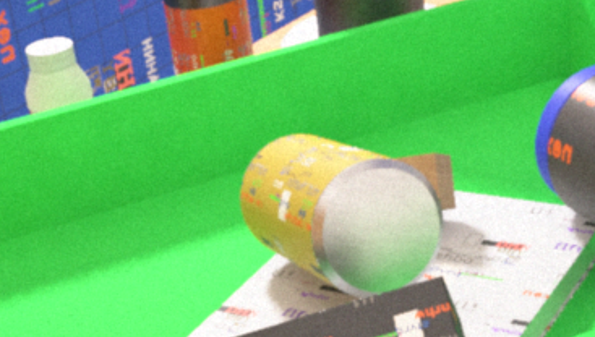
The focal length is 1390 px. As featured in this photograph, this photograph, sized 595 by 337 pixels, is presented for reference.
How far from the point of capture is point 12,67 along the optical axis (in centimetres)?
126.5

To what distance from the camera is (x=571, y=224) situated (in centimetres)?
75.4

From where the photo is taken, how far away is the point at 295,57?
89.8cm

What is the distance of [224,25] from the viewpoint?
0.977 m

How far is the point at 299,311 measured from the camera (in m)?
0.703

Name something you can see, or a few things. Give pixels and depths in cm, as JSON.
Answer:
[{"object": "can", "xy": [342, 213], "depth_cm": 63.3}]

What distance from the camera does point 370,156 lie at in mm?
648

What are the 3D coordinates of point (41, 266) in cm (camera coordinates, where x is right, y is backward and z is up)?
(-15.2, -82.2, -5.8)

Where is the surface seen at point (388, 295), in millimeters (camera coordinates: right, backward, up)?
(37, -574, -53)

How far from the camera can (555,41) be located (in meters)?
0.977

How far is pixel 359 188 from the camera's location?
0.635 metres
